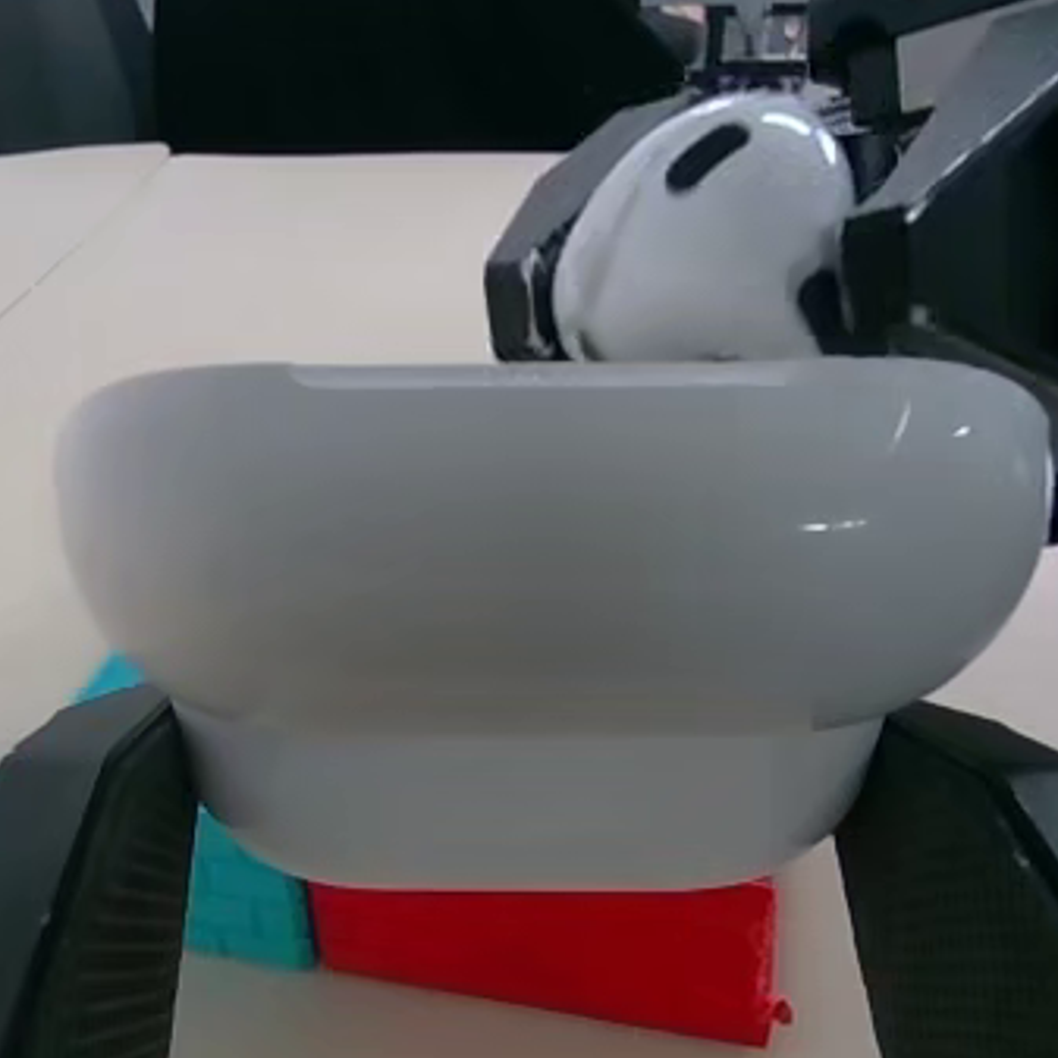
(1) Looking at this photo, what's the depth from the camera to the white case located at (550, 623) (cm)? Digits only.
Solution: 7.1
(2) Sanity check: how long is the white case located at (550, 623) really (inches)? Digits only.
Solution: 2.1
